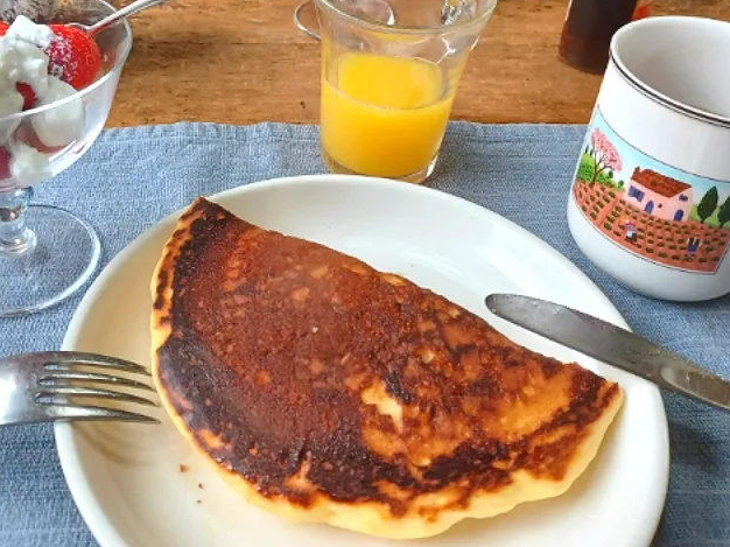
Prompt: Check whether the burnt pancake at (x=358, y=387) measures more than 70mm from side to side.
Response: Yes.

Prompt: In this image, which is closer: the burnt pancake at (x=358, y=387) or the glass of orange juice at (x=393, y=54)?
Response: burnt pancake

